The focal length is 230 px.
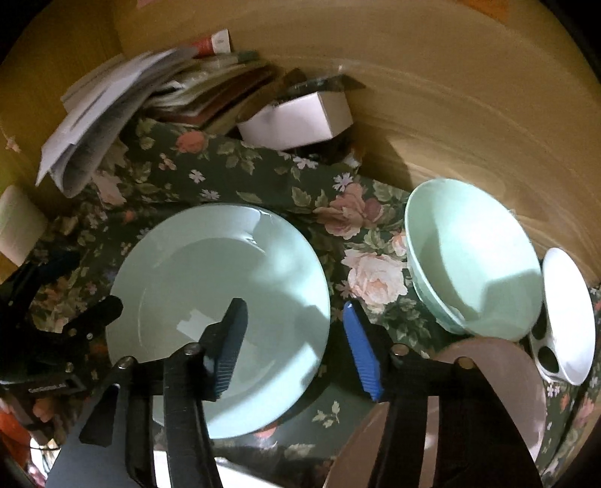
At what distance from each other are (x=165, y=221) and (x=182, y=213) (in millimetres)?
19

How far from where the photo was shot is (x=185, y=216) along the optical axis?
0.190 m

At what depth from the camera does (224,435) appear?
10.3 cm

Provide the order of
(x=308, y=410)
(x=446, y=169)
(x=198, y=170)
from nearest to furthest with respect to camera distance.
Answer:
1. (x=308, y=410)
2. (x=198, y=170)
3. (x=446, y=169)

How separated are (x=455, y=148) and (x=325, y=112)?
0.406ft

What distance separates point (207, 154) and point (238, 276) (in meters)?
0.093

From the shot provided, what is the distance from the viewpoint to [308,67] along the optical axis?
0.521 ft

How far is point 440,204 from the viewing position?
17.3cm

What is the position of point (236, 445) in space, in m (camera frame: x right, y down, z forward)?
(-0.038, 0.130, 0.109)

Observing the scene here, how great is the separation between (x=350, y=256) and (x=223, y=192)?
107 mm

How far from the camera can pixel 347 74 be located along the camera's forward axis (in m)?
0.151

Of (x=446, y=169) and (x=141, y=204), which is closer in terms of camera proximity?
(x=446, y=169)

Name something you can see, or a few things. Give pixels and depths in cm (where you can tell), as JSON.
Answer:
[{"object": "white box", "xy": [297, 120], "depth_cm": 13.6}, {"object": "white dish", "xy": [567, 300]}, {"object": "floral cloth", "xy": [263, 169], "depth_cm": 14.4}, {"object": "pale green plate", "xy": [210, 285], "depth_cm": 17.2}, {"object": "pinkish plate", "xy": [488, 375]}, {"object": "pale green bowl", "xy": [473, 263], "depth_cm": 16.9}]

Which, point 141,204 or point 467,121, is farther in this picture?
point 141,204

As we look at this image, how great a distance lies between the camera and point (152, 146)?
13.1cm

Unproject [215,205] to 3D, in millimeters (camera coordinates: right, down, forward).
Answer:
(-67, -37, 186)

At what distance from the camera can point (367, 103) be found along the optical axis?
166 millimetres

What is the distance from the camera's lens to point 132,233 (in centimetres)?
20.3
